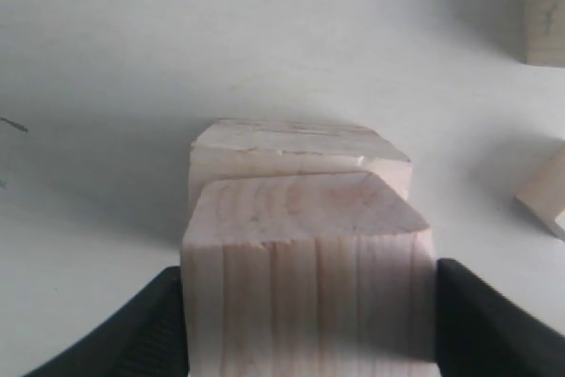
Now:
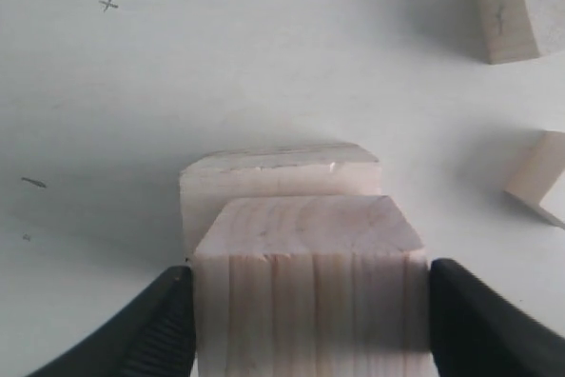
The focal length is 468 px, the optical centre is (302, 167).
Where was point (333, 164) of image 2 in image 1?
[362, 158]
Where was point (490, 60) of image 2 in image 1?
[526, 60]
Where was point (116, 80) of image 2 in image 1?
[119, 24]
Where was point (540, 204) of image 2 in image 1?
[556, 219]
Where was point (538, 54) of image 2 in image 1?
out of view
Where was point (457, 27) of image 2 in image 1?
[498, 19]
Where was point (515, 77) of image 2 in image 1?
[547, 81]
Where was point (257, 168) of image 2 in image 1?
[278, 151]
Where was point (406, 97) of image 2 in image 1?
[432, 87]
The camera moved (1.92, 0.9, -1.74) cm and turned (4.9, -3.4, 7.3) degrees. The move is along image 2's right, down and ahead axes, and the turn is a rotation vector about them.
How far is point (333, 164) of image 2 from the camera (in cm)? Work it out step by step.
Same point in image 1: (362, 158)
Lens distortion: small
Without the rotation = (362, 158) rotated by (-4.9, 3.4, -7.3) degrees = (391, 189)
Disparity in x = 391 - 333 = 58 px
Pixels from centre = 391 - 302 = 89 px
Depth = (focal length × move right - pixels from centre × move ahead) / disparity = (468 × 1.92 - 89 × (-1.74)) / 58 = (898.56 - (-154.86)) / 58 = 1053.42 / 58 = 18.2 cm
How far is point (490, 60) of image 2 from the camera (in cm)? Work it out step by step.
Same point in image 1: (526, 60)
Lens distortion: small
Without the rotation = (526, 60) rotated by (-4.9, 3.4, -7.3) degrees = (543, 69)
Disparity in x = 543 - 490 = 53 px
Pixels from centre = 543 - 302 = 241 px
Depth = (focal length × move right - pixels from centre × move ahead) / disparity = (468 × 1.92 - 241 × (-1.74)) / 53 = (898.56 - (-419.34)) / 53 = 1317.9 / 53 = 24.9 cm
